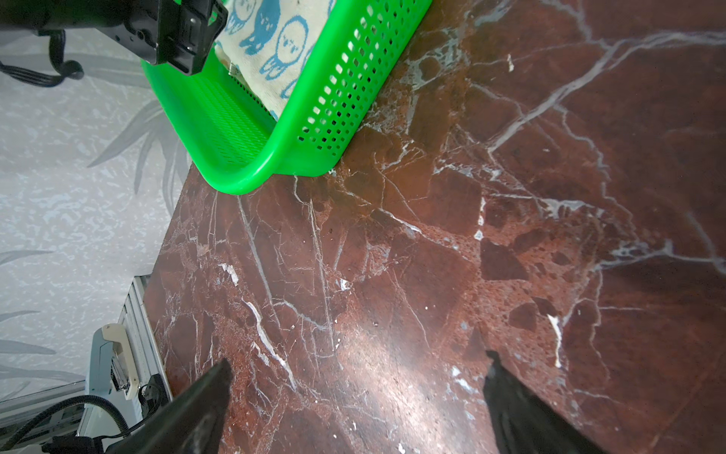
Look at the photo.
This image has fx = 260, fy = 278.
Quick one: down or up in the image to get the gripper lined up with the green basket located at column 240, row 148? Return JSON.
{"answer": "up"}
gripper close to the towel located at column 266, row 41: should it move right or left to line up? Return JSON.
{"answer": "left"}
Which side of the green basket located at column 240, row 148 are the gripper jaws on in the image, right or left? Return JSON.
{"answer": "right"}
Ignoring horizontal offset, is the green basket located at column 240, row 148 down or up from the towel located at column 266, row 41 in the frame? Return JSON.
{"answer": "down"}
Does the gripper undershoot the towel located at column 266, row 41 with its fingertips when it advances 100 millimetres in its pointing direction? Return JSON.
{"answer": true}
